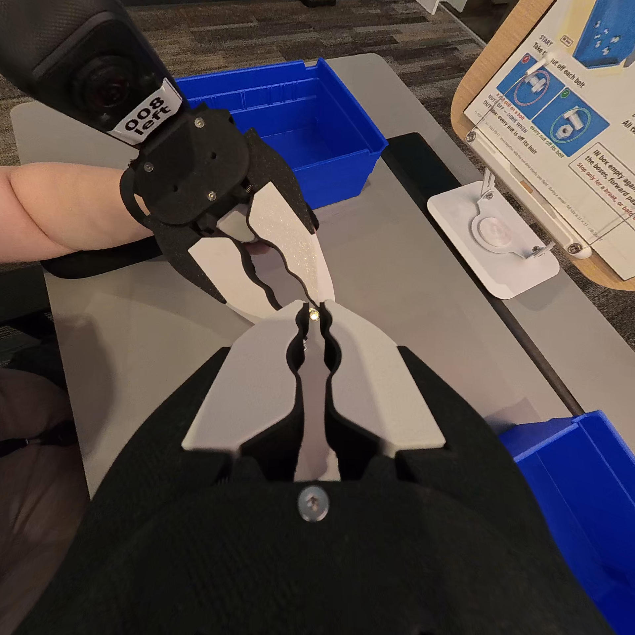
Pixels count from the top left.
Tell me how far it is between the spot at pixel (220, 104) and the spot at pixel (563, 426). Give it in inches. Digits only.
24

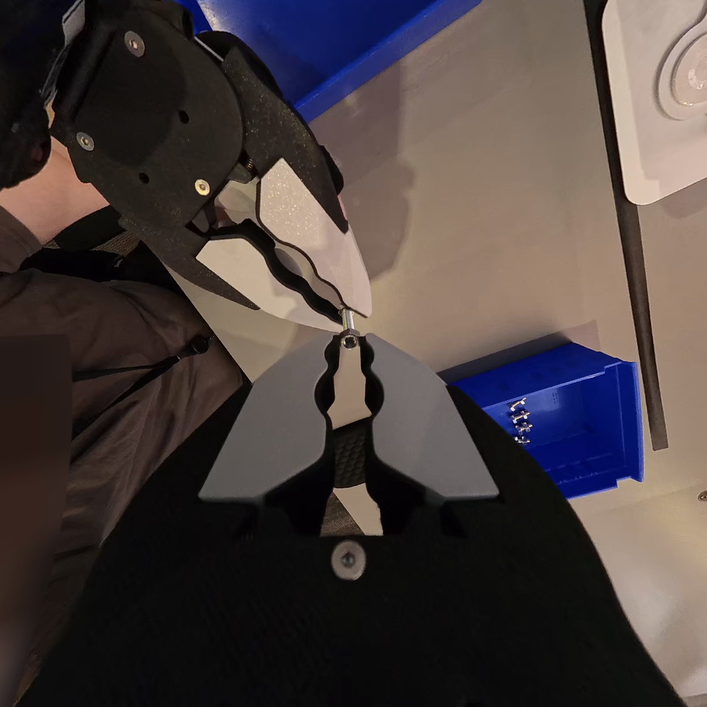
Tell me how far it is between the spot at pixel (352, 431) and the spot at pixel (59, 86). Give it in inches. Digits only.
19

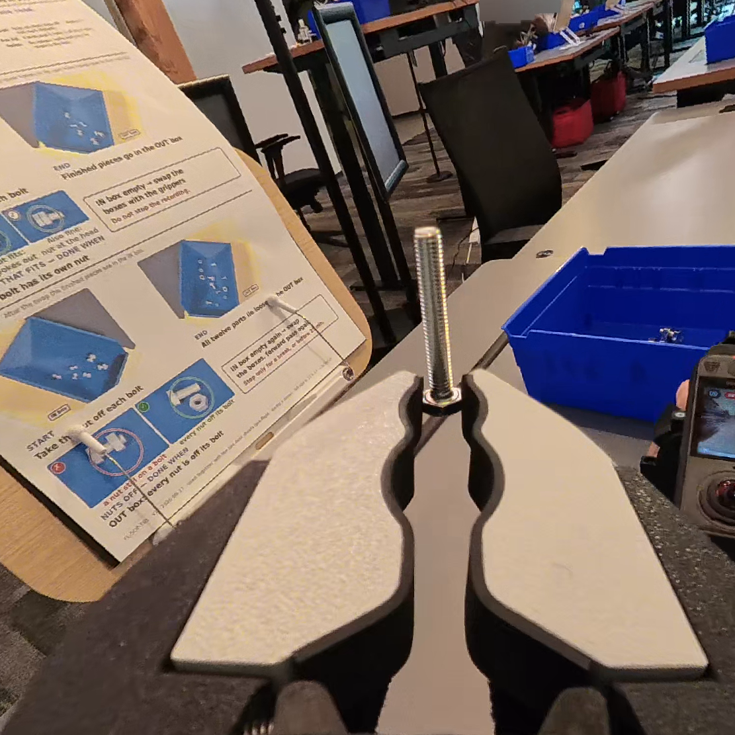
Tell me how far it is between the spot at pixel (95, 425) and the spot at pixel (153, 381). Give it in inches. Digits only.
2

